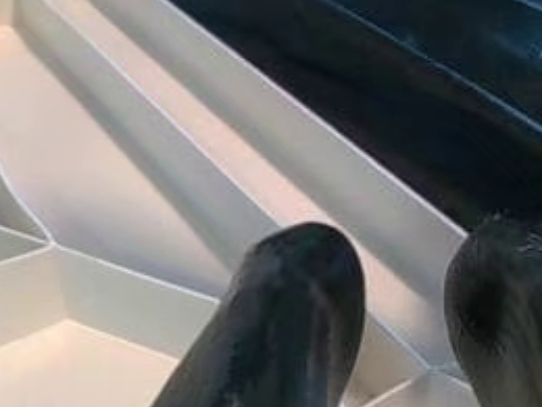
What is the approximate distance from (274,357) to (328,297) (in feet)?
0.04

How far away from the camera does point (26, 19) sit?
0.40m

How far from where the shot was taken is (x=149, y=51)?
0.39 meters

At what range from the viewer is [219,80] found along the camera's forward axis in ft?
1.12

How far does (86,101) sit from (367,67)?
0.14 metres

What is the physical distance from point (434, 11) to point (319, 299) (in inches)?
15.50

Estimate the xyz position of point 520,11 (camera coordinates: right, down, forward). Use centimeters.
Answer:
(13.4, -10.3, 44.4)

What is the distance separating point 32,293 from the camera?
0.761 feet

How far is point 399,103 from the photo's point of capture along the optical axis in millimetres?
379

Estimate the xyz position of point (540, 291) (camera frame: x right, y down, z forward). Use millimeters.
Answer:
(24, 8, 75)

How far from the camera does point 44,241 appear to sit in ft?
0.80

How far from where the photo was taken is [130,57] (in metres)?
0.38

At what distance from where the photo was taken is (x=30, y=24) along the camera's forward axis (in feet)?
1.30

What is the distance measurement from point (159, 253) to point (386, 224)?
0.231 ft

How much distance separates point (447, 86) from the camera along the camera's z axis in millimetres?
381

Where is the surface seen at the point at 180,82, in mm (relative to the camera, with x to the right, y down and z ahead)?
(-38, -52, 362)

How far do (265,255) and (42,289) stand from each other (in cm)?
15.7
